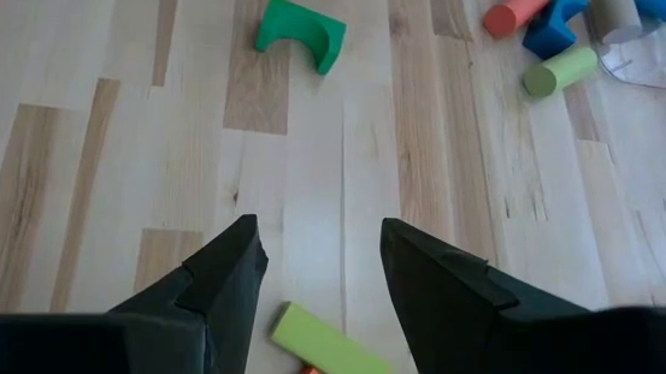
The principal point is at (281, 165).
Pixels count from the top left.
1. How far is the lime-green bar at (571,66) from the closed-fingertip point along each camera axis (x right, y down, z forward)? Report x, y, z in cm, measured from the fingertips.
(23.5, -10.5, 22.5)
